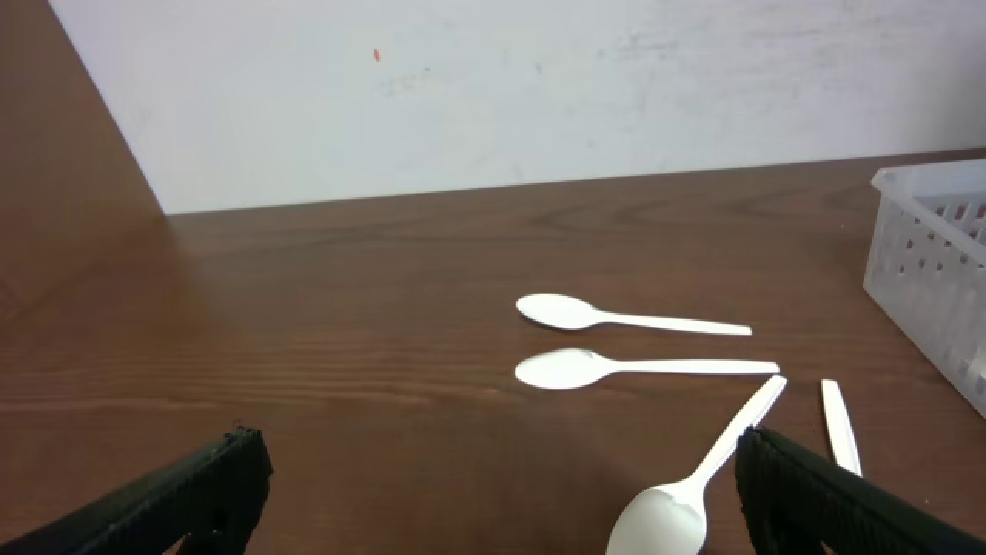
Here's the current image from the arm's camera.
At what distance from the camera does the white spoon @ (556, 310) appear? Around 38 cm.
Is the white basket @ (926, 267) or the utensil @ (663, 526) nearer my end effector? The utensil.
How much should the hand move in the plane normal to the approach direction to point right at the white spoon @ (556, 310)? 5 cm right, then 12 cm down.
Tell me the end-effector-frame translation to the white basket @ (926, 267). 26 cm right, then 5 cm down, then 20 cm forward.
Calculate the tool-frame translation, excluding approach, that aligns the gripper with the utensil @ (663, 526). 8 cm right, then 14 cm down.
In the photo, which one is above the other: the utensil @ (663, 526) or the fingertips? The fingertips.
